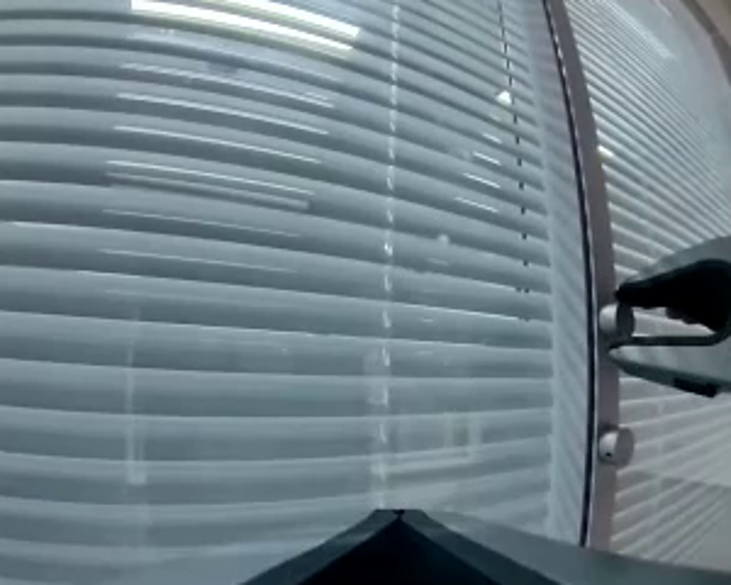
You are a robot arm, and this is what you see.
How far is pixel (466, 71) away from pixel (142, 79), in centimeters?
Roughly 22.3 centimeters
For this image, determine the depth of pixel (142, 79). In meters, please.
Roughly 0.172 meters
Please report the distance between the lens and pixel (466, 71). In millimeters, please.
Roughly 264 millimeters
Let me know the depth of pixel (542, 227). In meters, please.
Roughly 0.266 meters
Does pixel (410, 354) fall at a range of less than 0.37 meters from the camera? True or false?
True
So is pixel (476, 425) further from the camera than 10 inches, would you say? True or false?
False
